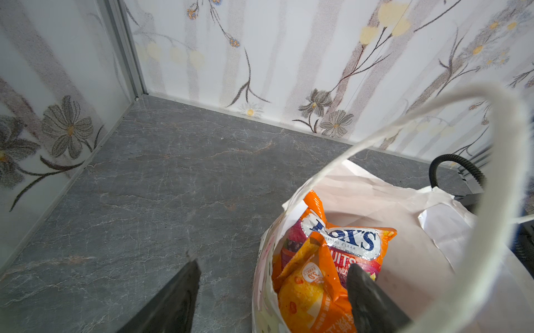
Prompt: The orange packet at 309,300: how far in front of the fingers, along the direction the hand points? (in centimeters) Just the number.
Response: 2.8

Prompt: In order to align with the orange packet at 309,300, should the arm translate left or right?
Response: right

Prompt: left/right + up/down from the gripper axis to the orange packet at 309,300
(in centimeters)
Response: right by 3.0 and down by 7.3

